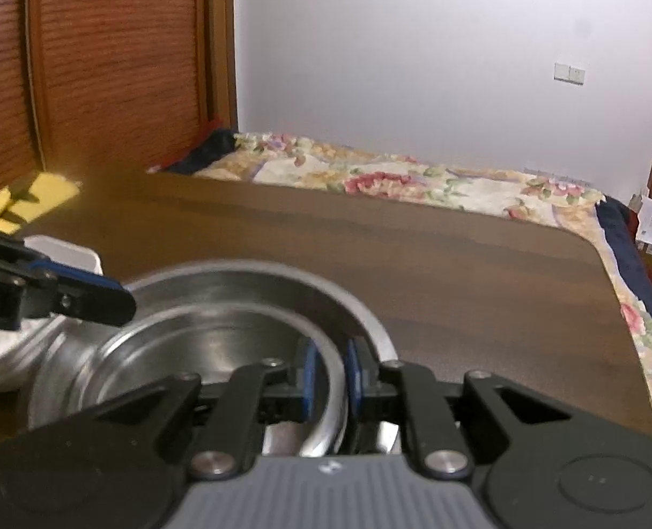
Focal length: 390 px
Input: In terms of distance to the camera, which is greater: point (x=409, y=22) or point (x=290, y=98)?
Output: Point (x=290, y=98)
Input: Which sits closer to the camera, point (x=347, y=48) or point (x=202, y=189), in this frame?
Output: Point (x=202, y=189)
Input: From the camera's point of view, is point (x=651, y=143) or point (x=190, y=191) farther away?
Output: Point (x=651, y=143)
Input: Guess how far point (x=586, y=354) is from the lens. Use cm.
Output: 24 centimeters
